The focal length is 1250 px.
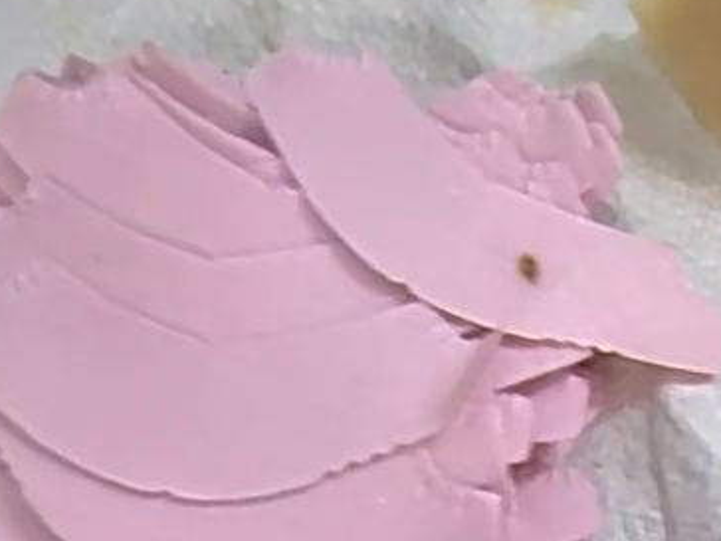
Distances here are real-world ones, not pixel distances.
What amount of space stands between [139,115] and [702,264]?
0.404 ft

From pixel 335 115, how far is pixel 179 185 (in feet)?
0.119

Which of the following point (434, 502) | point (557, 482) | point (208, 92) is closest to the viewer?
point (434, 502)

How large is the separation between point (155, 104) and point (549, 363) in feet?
0.319

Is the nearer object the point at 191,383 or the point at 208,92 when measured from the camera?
the point at 191,383

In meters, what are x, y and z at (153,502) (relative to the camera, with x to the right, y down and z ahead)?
(-0.037, 0.042, 0.230)

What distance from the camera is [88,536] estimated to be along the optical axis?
0.752ft

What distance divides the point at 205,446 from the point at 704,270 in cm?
11.4

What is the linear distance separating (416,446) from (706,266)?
0.085 metres

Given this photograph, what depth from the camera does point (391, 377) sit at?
0.233m

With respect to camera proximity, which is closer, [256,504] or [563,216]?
[256,504]

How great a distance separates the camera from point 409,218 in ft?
0.819

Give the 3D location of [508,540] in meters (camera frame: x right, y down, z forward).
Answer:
(0.026, 0.049, 0.221)

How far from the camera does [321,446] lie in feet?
0.754

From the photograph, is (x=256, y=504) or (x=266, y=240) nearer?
(x=256, y=504)

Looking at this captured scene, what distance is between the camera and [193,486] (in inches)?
9.08

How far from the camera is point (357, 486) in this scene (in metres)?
0.225

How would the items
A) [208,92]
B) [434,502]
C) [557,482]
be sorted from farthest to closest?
[208,92], [557,482], [434,502]

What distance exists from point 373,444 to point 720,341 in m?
0.077

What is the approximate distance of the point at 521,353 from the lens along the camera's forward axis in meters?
0.237

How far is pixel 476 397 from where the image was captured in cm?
23.1

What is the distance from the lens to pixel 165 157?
0.852ft

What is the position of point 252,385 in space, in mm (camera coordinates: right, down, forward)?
(-20, 22, 239)
